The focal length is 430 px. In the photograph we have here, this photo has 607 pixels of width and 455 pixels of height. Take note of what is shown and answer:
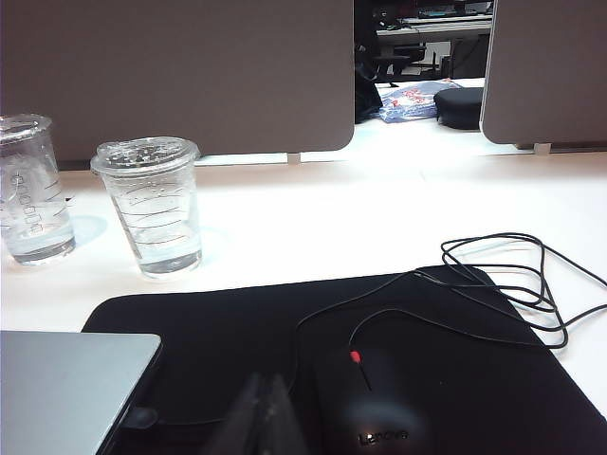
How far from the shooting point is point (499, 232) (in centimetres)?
48.7

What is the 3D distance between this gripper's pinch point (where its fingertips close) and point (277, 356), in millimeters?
236

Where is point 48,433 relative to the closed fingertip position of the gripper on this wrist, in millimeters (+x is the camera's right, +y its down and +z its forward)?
(-145, 86, 159)

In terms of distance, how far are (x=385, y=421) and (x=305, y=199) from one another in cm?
38.9

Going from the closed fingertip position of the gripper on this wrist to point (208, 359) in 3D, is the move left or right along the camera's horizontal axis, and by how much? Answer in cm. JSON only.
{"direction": "left", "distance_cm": 6.7}

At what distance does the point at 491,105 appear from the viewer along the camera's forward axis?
2.182 ft

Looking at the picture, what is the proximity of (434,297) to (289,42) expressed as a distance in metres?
0.441

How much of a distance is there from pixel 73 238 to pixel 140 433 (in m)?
0.311

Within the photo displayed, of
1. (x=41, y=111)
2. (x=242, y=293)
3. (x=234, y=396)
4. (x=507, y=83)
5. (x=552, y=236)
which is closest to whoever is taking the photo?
(x=234, y=396)

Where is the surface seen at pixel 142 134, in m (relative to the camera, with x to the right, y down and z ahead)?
(-0.278, -0.154, 0.723)

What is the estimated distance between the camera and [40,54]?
668 millimetres

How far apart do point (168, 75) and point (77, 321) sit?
1.408 feet

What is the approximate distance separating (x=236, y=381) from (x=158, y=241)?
0.175 m

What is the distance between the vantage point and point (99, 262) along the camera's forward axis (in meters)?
0.474

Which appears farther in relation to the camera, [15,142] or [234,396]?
[15,142]

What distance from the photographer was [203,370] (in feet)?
1.035

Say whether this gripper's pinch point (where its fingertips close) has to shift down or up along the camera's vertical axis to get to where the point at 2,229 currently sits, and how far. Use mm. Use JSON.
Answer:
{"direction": "up", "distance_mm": 33}

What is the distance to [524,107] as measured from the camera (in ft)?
2.175

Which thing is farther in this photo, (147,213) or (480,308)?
(147,213)

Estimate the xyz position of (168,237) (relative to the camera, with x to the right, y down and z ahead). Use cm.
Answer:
(-13.6, 1.1, 41.9)

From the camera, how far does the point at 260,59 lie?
648mm

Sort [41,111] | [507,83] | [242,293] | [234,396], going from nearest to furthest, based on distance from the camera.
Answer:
[234,396]
[242,293]
[507,83]
[41,111]

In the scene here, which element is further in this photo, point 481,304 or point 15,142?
point 15,142

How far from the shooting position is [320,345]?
0.332 metres

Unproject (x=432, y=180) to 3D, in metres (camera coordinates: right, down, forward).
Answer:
(0.181, -0.067, 0.635)

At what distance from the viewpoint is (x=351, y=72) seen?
0.649 meters

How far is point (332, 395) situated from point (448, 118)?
736 millimetres
